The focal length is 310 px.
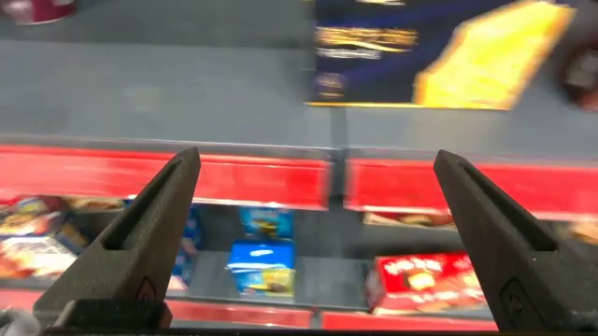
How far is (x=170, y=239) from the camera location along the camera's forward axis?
0.092 metres

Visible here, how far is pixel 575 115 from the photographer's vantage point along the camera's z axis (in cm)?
24.3

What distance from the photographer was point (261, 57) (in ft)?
0.993

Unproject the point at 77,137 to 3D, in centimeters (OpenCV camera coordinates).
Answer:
(-16.5, -2.2, 22.9)

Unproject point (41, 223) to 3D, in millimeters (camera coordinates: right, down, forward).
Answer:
(-384, 84, 459)

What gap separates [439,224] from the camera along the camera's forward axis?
609 millimetres

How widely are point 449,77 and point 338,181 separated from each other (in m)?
0.114

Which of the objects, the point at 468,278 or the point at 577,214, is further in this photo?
the point at 468,278

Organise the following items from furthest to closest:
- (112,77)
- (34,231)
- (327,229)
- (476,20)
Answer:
(327,229), (34,231), (112,77), (476,20)

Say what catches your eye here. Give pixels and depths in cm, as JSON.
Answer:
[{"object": "dark blue box", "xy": [410, 51], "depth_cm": 21.4}, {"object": "red shelf edge strip", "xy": [234, 177], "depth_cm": 22.7}]

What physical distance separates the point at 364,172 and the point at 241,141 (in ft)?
0.302

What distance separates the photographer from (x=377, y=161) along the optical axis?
0.709ft

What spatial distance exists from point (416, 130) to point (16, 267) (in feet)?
2.194

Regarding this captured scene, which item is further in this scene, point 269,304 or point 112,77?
point 269,304

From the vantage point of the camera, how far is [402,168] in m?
0.215

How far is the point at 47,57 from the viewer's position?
304mm

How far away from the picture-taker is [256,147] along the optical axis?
224 millimetres

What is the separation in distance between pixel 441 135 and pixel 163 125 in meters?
0.212
